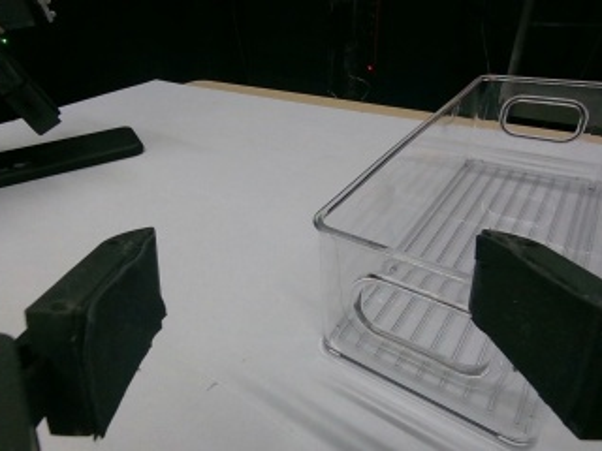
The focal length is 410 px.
Is the surface at [476, 25] less than 81 centimetres away from where the picture was taken? Yes or no?
No.
Depth estimate for the surface at [213, 53], please. Answer in centimeters. No need to be exact. Leave out the unit.
159
Pick the nearer of the surface at [380, 301] and the surface at [292, 262].
surface at [380, 301]
